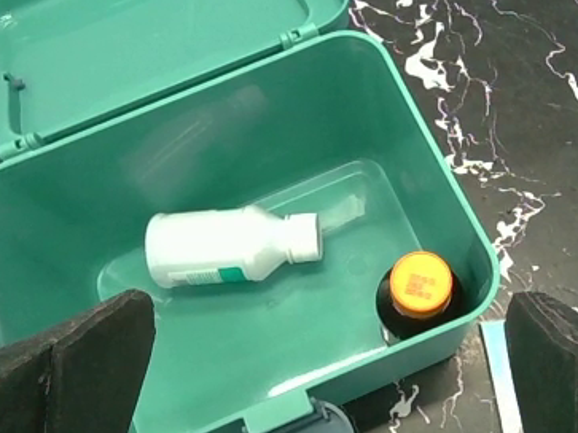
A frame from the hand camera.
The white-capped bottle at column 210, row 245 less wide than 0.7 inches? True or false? false
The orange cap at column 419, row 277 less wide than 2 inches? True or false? true
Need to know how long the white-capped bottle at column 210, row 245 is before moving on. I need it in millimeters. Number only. 101
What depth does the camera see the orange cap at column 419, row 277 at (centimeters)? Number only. 28.7
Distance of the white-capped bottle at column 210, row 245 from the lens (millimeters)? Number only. 361
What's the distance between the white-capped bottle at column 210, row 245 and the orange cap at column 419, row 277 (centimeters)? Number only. 13.6
